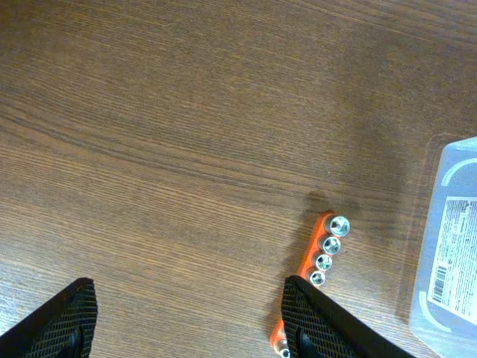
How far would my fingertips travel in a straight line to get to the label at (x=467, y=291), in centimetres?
20.1
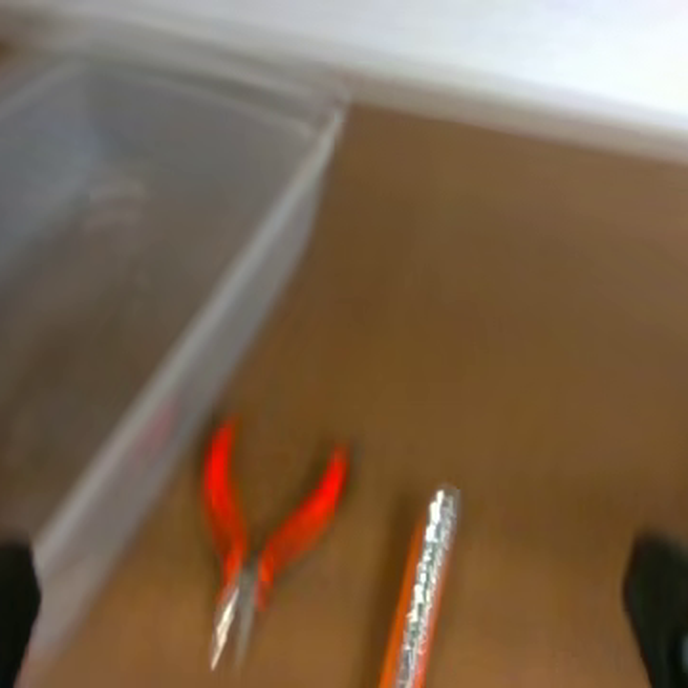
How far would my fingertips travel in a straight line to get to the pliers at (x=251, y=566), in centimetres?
21.7
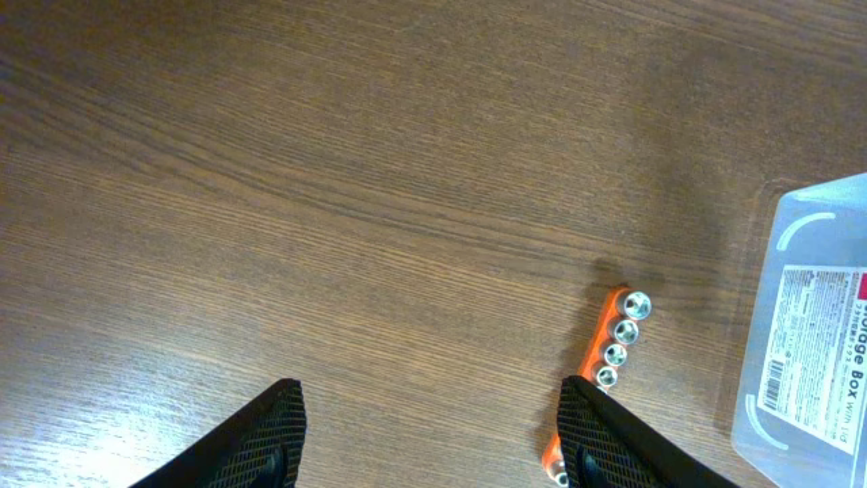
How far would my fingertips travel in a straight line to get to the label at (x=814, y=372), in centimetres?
20.2
